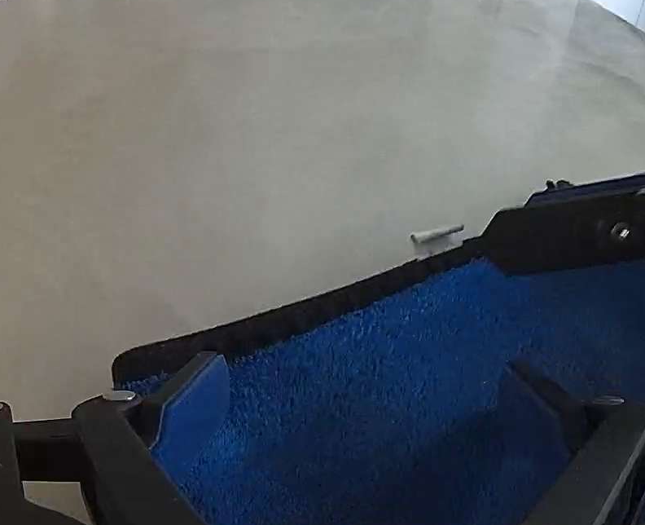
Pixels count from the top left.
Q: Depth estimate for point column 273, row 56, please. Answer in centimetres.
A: about 31.1 centimetres
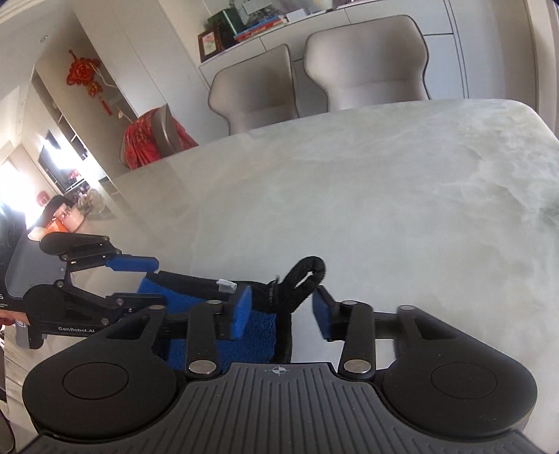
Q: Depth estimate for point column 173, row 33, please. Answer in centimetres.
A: about 104.6 centimetres
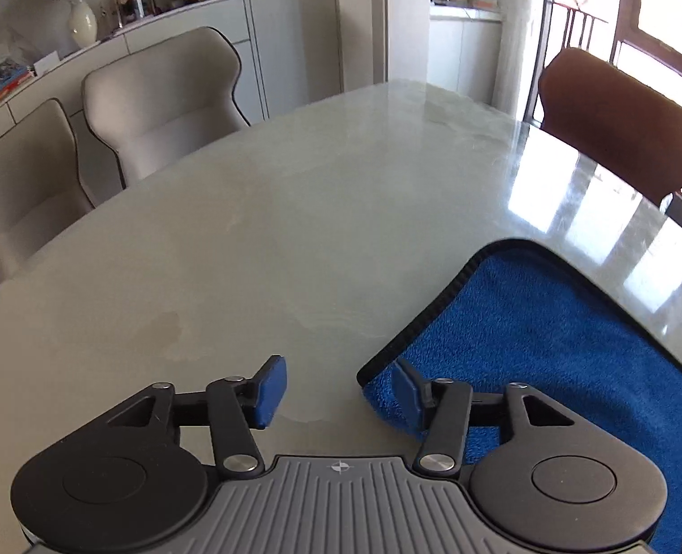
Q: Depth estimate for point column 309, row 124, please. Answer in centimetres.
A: about 39.7 centimetres
